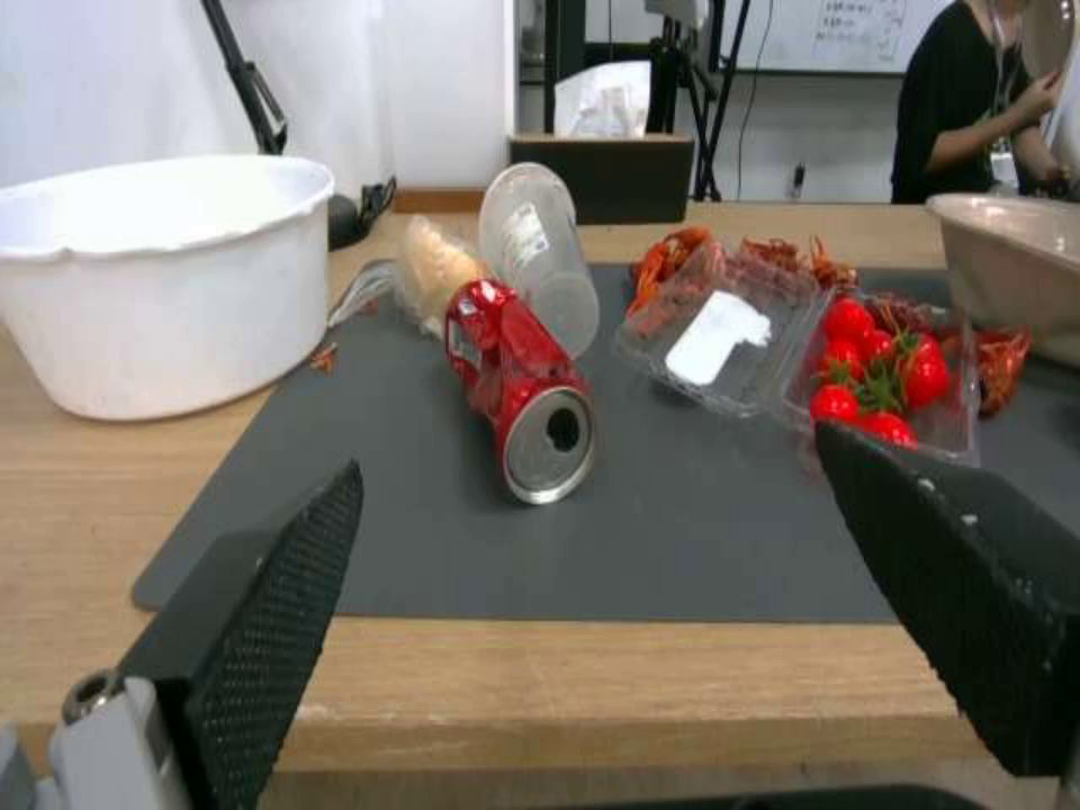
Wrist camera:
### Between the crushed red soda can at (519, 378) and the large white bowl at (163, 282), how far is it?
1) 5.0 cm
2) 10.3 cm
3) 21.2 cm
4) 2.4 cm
3) 21.2 cm

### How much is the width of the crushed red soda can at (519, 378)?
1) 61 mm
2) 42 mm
1) 61 mm

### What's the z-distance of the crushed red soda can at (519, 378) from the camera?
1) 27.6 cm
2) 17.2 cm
1) 27.6 cm

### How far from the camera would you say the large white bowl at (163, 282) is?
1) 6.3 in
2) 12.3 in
2) 12.3 in

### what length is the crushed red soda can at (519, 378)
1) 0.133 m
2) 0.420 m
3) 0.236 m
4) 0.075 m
1) 0.133 m

